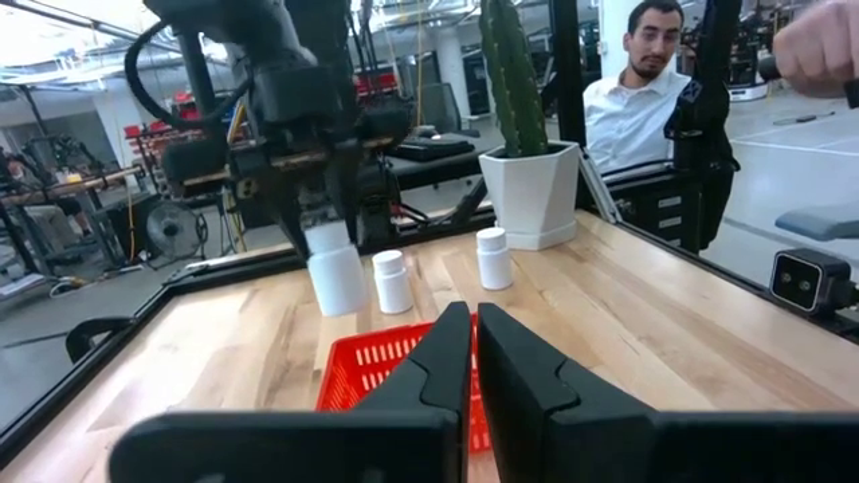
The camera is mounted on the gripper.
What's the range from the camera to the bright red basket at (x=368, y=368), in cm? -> 32.6
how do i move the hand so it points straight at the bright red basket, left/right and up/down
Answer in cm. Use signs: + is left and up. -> [+5.9, -14.2]
